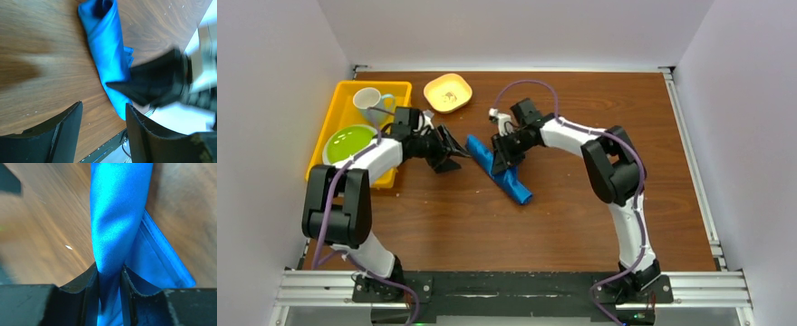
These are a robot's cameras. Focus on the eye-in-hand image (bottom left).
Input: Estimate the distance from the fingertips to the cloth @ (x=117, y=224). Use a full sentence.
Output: Measured from the fingertips, the cloth @ (x=117, y=224) is 59 mm away.
